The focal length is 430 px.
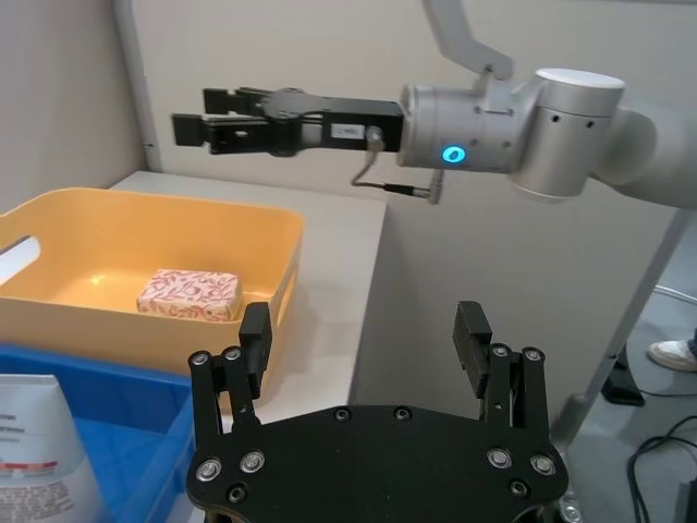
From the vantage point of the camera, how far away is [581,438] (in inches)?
47.44

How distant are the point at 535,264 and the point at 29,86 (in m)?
0.81

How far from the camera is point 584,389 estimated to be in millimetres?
930

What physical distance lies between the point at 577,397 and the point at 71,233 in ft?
3.29

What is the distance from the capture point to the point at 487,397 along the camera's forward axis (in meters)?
0.14

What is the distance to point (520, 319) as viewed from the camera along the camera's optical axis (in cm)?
85.3

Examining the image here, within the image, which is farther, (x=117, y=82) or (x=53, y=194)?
(x=117, y=82)

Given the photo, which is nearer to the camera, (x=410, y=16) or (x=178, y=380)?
(x=178, y=380)

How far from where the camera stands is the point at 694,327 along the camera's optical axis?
1.73m

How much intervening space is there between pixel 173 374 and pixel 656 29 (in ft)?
2.32

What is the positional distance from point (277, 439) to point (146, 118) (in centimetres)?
76.0

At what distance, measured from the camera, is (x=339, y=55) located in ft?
2.08

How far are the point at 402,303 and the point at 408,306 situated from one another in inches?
0.62

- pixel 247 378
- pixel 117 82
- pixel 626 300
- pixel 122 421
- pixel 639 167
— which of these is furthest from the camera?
pixel 626 300

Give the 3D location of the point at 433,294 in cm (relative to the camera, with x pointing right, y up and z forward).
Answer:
(17.1, -6.4, 84.8)

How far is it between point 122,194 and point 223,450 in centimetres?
40.6

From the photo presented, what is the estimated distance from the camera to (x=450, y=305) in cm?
85.8

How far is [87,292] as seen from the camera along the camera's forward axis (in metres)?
0.46

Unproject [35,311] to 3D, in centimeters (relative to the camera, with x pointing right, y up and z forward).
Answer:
(-22.7, -3.5, 30.8)

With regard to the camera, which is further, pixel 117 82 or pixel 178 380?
pixel 117 82

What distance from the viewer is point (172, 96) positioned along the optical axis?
0.70 m

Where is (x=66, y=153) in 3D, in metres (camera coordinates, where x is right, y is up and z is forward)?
(-0.401, 0.156, 0.606)

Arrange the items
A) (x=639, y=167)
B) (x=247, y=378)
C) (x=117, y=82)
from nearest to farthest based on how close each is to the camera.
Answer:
1. (x=247, y=378)
2. (x=639, y=167)
3. (x=117, y=82)
